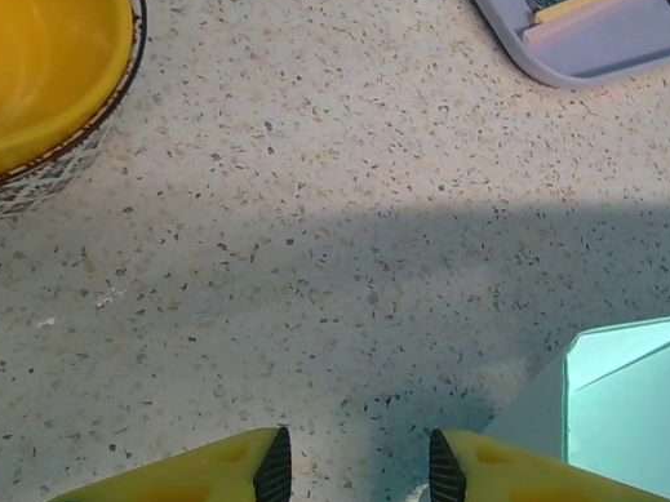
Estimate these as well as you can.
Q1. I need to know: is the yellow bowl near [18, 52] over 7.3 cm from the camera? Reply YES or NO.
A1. YES

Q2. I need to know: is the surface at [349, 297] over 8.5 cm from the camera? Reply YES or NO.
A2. YES

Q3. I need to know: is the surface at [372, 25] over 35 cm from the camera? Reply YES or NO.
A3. NO

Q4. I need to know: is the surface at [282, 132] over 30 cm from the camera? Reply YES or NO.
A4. NO

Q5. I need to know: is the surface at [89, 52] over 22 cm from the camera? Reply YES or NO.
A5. NO

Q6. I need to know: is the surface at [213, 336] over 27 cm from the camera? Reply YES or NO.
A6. NO

